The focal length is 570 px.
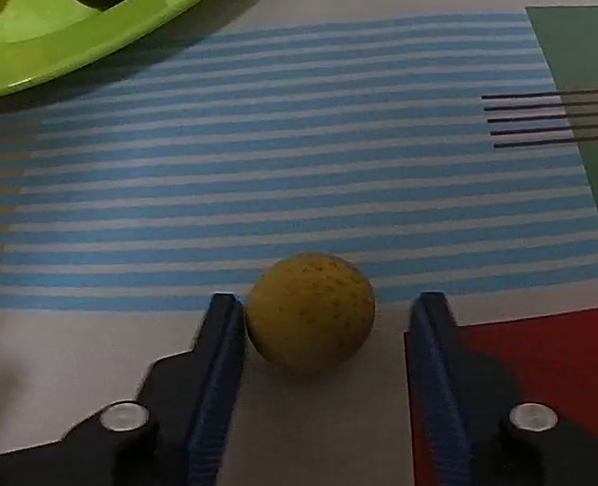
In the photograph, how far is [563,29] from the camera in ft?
0.55

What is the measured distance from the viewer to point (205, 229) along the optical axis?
0.15 meters

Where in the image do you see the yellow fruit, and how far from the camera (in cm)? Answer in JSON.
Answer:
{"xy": [312, 311], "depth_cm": 11.3}

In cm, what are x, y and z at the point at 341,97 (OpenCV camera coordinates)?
(1.3, -4.3, 16.4)

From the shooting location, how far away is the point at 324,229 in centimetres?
14.5

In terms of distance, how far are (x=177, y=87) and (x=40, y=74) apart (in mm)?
45

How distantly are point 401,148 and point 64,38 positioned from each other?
0.403ft

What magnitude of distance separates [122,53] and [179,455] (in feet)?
0.50

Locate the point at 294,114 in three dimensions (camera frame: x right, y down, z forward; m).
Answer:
(-0.001, -0.037, 0.164)

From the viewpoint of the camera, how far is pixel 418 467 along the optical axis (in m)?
0.12

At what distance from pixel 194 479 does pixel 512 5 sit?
0.18 metres

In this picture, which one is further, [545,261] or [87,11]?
[87,11]

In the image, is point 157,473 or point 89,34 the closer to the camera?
point 157,473

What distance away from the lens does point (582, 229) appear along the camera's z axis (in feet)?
0.44

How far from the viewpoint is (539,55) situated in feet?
0.54

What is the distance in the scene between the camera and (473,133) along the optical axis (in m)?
0.15

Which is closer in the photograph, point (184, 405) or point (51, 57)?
point (184, 405)

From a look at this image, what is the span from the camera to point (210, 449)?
0.287ft
